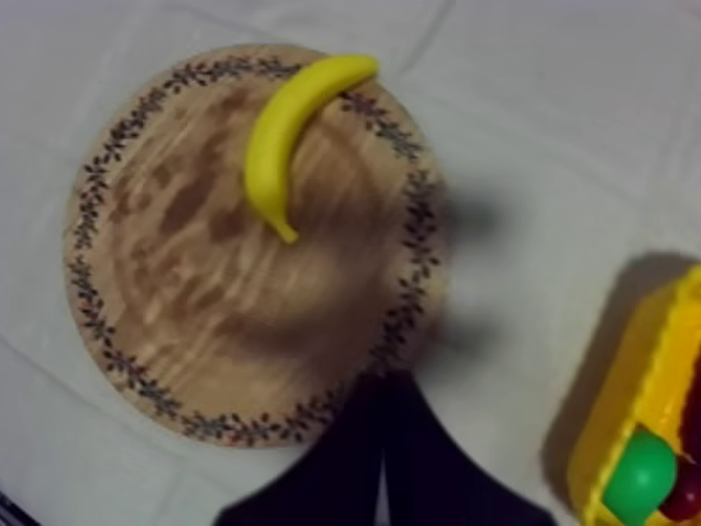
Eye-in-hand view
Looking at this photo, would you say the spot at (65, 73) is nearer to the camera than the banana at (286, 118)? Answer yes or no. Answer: no
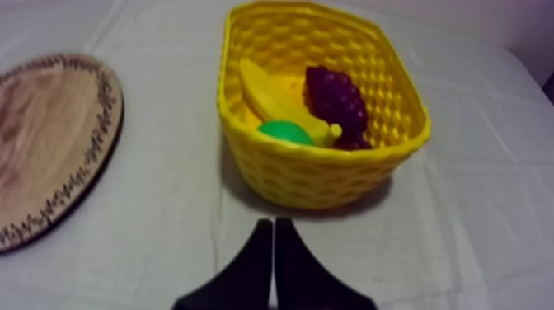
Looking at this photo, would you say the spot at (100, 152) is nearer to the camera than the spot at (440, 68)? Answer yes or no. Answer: yes
